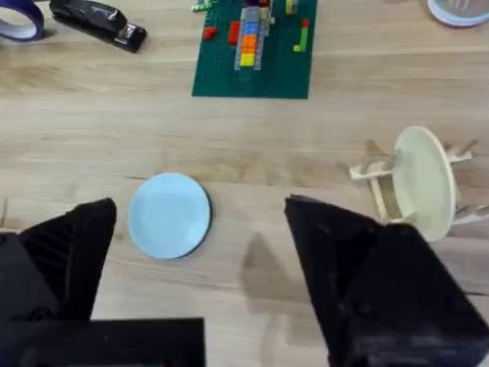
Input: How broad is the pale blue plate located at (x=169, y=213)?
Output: ~4.6 in.
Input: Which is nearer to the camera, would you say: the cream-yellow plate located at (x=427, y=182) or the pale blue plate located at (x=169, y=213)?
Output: The cream-yellow plate.
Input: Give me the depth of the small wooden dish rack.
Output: ~17.2 in.
